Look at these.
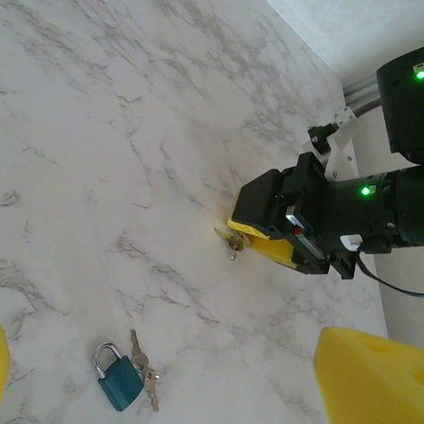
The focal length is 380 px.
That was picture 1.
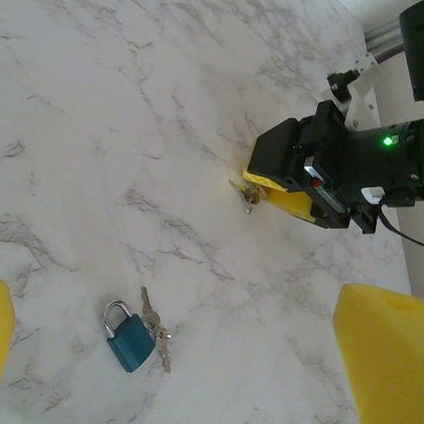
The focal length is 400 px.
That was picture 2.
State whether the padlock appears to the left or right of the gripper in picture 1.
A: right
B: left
B
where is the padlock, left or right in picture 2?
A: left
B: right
A
